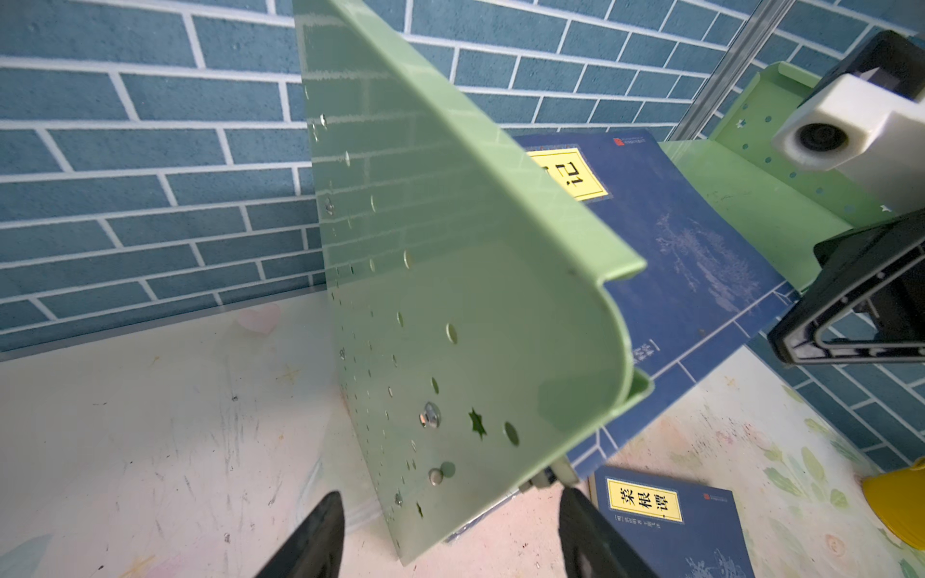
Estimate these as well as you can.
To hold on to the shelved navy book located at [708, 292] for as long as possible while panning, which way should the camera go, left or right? Right.
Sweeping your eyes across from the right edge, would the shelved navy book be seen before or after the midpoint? Before.
